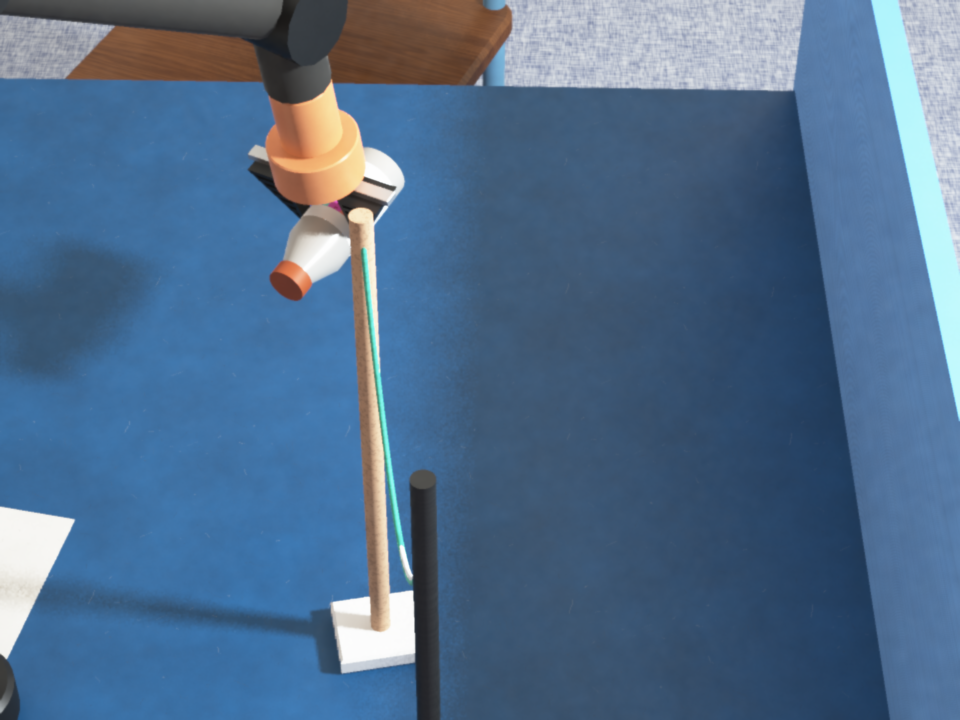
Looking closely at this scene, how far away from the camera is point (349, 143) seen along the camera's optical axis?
149.0 centimetres

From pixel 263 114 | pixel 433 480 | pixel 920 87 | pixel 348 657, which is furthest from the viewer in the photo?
pixel 920 87

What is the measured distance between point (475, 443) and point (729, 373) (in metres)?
0.228

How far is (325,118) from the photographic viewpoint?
1.461 meters

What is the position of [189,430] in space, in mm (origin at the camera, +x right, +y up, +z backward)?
(-236, -57, -1649)

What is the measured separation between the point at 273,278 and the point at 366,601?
0.254 metres

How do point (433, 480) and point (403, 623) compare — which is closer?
point (433, 480)

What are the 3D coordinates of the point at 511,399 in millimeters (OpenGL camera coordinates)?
(26, -33, -1676)

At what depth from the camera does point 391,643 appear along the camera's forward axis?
4.826ft

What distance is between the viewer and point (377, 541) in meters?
1.410

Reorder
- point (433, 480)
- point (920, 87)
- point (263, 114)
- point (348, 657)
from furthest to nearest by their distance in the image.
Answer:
point (920, 87) > point (263, 114) > point (348, 657) > point (433, 480)

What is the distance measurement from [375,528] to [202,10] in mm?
371

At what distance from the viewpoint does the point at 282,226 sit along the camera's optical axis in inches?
72.37

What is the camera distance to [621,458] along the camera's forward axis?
5.339 feet

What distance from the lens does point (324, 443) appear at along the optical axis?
64.52 inches

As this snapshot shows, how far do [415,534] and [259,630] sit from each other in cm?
44.9

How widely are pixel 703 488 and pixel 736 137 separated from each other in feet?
1.518

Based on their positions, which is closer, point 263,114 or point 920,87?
point 263,114

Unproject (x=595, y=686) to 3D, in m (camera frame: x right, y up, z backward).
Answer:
(0.083, -0.236, -1.462)

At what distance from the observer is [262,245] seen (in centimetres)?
181.9

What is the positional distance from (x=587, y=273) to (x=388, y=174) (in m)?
0.277

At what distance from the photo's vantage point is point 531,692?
4.783 ft

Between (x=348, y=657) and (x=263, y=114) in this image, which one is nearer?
(x=348, y=657)
